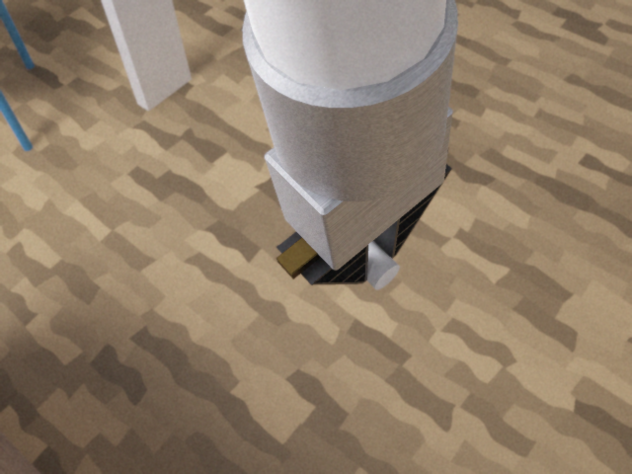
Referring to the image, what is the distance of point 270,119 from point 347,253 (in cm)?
7.8

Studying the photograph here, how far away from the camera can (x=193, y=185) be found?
5.858 ft

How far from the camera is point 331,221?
0.228 metres

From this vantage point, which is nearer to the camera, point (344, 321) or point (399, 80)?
point (399, 80)

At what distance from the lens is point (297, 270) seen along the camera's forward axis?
0.268 metres

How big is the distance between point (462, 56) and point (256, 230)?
36.31 inches

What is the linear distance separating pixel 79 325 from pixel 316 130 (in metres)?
1.493

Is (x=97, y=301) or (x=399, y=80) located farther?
(x=97, y=301)

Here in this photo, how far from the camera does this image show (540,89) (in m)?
1.958

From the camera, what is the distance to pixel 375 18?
5.86 inches

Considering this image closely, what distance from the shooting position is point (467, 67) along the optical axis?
2.027 m

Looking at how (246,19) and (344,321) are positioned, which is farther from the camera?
(344,321)

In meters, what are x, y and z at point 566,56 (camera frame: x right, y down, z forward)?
(0.798, -0.574, 2.040)

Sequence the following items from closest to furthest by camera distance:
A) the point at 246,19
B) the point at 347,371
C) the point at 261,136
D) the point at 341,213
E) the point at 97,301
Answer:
the point at 246,19 < the point at 341,213 < the point at 347,371 < the point at 97,301 < the point at 261,136

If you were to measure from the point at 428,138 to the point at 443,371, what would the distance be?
1.307 meters

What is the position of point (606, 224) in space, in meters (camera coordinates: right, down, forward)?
(0.752, -0.032, 1.656)

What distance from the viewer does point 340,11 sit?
0.145 m

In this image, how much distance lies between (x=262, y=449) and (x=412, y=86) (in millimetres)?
1286

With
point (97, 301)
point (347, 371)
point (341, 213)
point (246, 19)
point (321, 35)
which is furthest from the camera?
point (97, 301)

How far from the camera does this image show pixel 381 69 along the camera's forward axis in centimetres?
16.5

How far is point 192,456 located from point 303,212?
123.2 centimetres

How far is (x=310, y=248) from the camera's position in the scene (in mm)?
272

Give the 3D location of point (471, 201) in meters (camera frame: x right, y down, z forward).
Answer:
(0.417, -0.094, 1.715)
